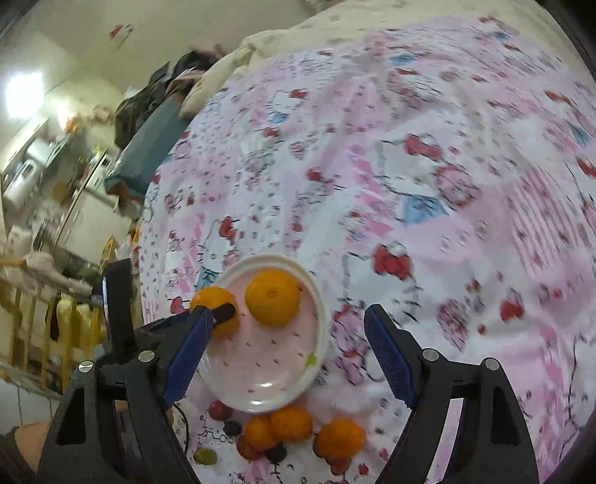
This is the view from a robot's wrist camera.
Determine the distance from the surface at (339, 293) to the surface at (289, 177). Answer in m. 0.197 metres.
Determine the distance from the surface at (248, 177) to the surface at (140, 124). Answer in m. 0.582 metres.
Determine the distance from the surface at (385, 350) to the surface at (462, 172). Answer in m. 0.227 metres.
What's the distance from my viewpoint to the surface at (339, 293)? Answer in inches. 9.7 inches.
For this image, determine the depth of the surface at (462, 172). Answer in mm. 209 millimetres.
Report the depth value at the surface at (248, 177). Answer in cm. 43.3 centimetres.
